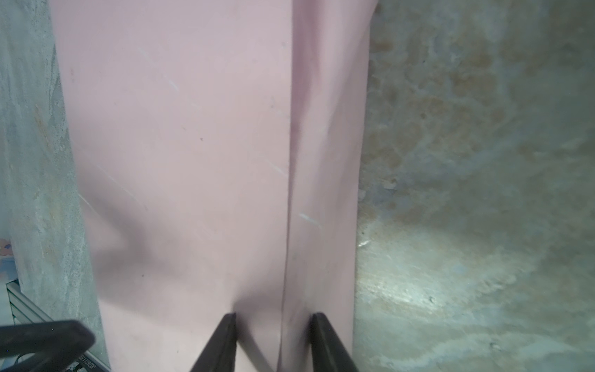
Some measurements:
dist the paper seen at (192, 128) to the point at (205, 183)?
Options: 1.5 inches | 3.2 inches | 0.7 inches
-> 0.7 inches
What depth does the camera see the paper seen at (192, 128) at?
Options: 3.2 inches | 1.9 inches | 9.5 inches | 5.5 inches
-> 3.2 inches
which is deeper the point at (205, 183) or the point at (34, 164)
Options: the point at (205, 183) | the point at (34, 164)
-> the point at (34, 164)
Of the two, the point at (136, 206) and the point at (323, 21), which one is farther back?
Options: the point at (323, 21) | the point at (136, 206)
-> the point at (136, 206)
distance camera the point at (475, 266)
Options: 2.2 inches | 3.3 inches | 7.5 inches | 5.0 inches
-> 5.0 inches
